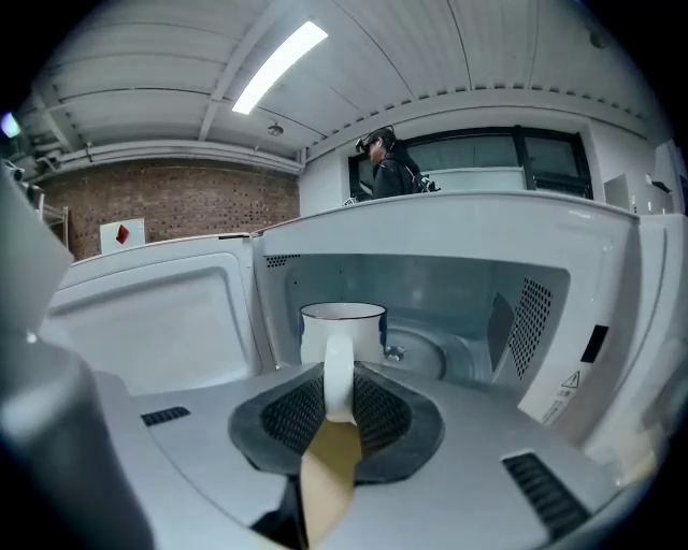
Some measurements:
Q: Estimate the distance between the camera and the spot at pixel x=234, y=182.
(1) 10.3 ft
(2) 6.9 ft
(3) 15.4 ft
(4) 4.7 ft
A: (2) 6.9 ft
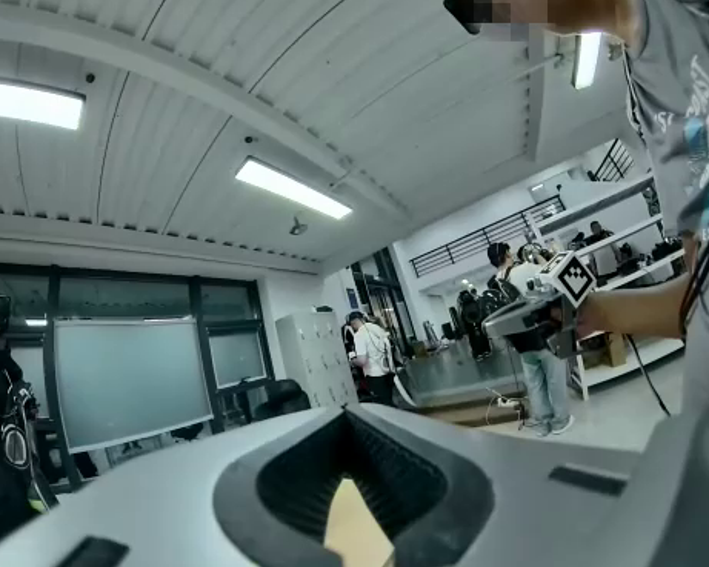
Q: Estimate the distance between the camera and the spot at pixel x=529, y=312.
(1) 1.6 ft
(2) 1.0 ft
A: (2) 1.0 ft
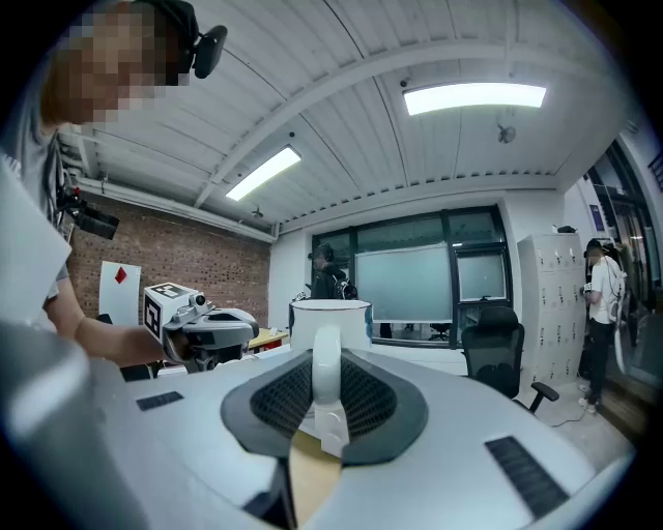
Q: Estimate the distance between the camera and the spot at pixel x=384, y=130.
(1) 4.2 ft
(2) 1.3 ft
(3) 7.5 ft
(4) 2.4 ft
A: (1) 4.2 ft
